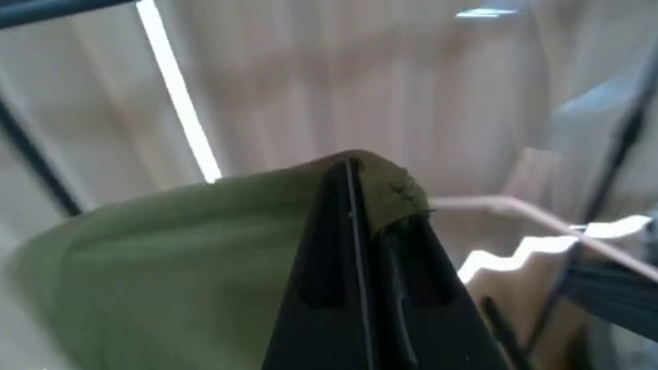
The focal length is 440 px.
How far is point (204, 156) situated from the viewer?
2.623ft

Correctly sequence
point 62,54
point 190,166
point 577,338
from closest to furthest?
point 62,54 < point 190,166 < point 577,338

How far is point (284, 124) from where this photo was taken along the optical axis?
0.81 meters

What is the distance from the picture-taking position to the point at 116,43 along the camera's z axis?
642mm

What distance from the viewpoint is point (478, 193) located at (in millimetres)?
1082

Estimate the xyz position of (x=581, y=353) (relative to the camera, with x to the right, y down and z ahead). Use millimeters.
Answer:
(613, 408, 1035)

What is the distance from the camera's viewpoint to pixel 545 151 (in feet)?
3.42

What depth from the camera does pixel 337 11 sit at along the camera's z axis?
0.70 meters

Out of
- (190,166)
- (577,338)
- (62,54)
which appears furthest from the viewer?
(577,338)

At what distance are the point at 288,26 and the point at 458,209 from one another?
25.74 inches

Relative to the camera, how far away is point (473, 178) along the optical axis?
40.92 inches

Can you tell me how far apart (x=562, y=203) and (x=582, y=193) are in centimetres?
6.0

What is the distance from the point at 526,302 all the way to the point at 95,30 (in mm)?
1250

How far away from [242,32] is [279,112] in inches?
6.25

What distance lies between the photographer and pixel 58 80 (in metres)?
0.67

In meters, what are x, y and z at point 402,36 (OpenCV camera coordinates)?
(0.127, -0.258, 0.753)

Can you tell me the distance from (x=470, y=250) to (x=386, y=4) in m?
0.79

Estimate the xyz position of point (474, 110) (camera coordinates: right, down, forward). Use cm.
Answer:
(30.3, -15.7, 90.4)

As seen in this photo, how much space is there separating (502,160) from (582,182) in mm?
311

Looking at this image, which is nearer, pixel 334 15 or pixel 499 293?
pixel 334 15

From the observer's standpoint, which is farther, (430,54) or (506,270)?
(506,270)

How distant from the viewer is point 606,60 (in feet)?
2.98

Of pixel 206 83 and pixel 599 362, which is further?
pixel 599 362
